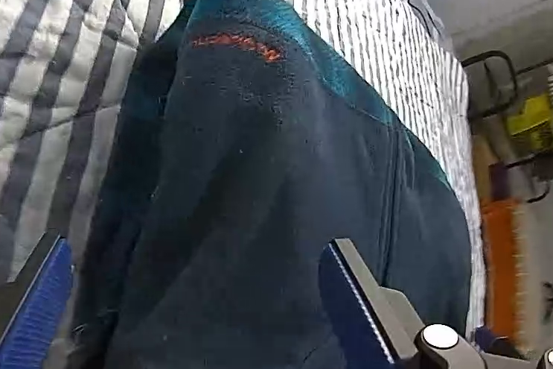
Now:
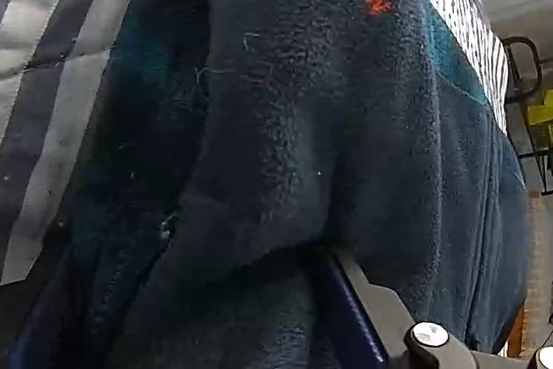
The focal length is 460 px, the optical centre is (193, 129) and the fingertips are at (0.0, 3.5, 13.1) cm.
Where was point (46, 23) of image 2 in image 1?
[83, 90]
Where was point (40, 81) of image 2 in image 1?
[83, 124]
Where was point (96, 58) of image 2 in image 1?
[113, 109]
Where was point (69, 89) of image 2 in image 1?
[100, 128]
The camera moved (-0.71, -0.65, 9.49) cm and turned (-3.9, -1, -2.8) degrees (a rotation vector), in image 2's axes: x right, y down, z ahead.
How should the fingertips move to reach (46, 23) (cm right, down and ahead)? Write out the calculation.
Same point in image 1: (83, 90)
Lens distortion: too large to triangulate
Depth by eye ≈ 11.8 cm
Right of the camera ≈ -4.0 cm
Down from the camera ≈ -2.9 cm
From the fingertips = (right, down, depth) - fingertips = (-4.0, -2.9, 11.8) - (0.0, 3.5, 13.1) = (-4.0, -6.4, -1.3) cm
Between the fingers? no
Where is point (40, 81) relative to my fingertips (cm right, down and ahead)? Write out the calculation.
Same point in image 1: (83, 124)
Lens distortion: small
Without the rotation = (83, 124) rotated by (3.9, 1, 2.8) degrees = (92, 88)
Disparity in x = 92 - 40 = 52 px
Pixels from centre = 92 - 193 = -101 px
Depth = (focal length · move right - pixels from centre · move ahead) / disparity = (460 · (-0.71) - (-101) · 9.49) / 52 = (-326.6 - (-958.49)) / 52 = 631.89 / 52 = 12.2 cm
Right of the camera ≈ -4.2 cm
Down from the camera ≈ -1.3 cm
From the fingertips = (right, down, depth) - fingertips = (-4.2, -1.3, 12.2) - (0.0, 3.5, 13.1) = (-4.2, -4.8, -0.9) cm
Between the fingers? no
